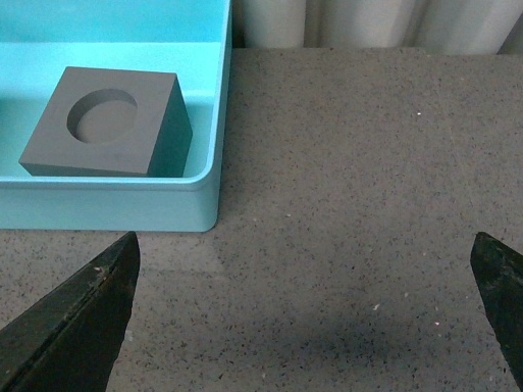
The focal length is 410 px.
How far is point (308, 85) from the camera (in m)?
0.41
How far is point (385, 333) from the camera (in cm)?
28.4
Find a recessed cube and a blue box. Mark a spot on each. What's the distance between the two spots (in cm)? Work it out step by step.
Recessed cube: at (110, 121), depth ≈ 30.0 cm
Blue box: at (21, 18), depth ≈ 42.3 cm
Gap across the image ≈ 18.4 cm
Depth gap = 42.3 - 30.0 = 12.3 cm
Total distance = sqrt(gap across the image^2 + depth gap^2) = sqrt(18.4^2 + 12.3^2) = 22.1 cm
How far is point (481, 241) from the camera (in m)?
0.10
